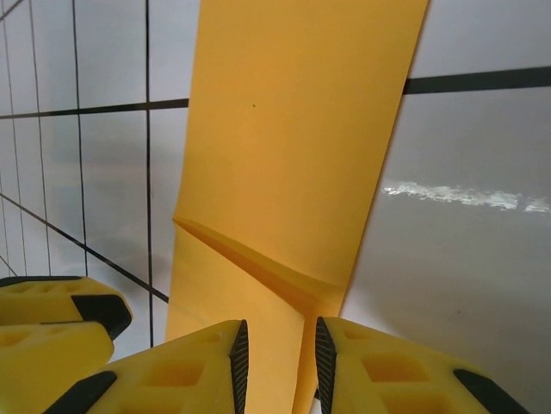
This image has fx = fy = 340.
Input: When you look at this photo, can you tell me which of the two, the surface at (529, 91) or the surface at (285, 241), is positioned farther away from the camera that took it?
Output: The more distant is the surface at (285, 241).
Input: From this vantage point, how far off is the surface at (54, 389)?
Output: Somewhere near 11.2cm.
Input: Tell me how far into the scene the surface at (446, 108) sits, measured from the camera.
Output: 8.1cm from the camera.
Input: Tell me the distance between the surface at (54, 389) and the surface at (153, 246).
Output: Somewhere around 8.4cm.
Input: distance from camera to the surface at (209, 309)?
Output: About 15.6cm from the camera.
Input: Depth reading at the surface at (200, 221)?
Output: Roughly 15.3cm.
